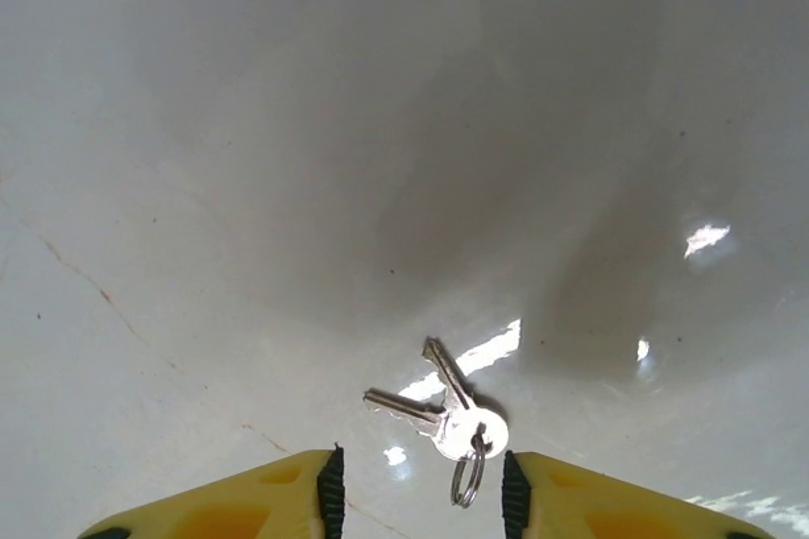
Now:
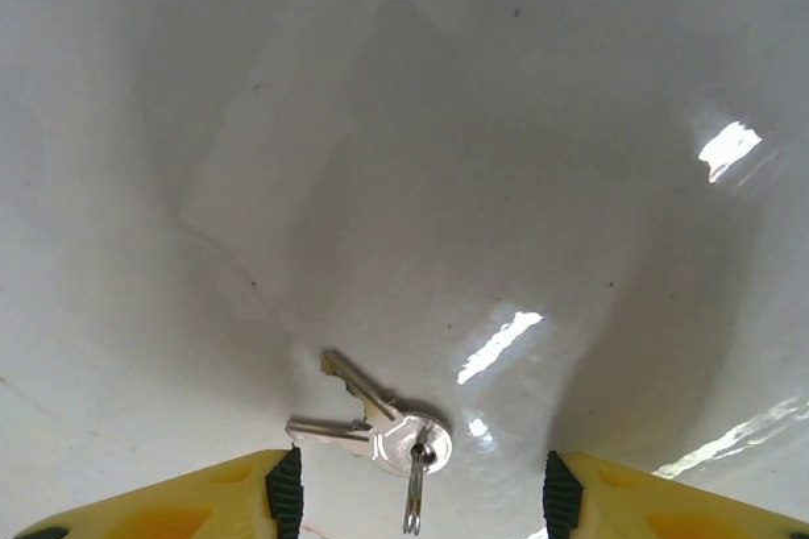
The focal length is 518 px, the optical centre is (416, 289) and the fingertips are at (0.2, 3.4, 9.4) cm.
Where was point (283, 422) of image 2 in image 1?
[362, 392]
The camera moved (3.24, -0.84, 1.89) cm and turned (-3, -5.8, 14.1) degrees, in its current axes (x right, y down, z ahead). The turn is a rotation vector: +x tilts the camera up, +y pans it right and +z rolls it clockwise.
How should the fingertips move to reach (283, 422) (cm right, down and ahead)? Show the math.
Match in image 1: (362, 392)
Lens distortion: small
Without the rotation = (362, 392) rotated by (3, 5.8, -14.1) degrees = (437, 368)
Shift in x = 437 - 283 = 154 px
Pixels from centre = 437 - 416 = 21 px
Depth = (focal length * move right - pixels from centre * move ahead) / shift = (518 * 3.24 - 21 * 1.89) / 154 = (1678.32 - 39.69) / 154 = 1638.63 / 154 = 10.6 cm
Right of the camera = (x - centre x) * depth / focal length = (283 - 416) * 10.6 / 518 = -2.7 cm
Down from the camera = (y - centre y) * depth / focal length = (422 - 289) * 10.6 / 518 = 2.7 cm
Offset = (right, down, depth) - fingertips = (-2.7, 2.7, 10.6) - (0.2, 3.4, 9.4) = (-2.9, -0.7, 1.2) cm
Between the fingers? maybe
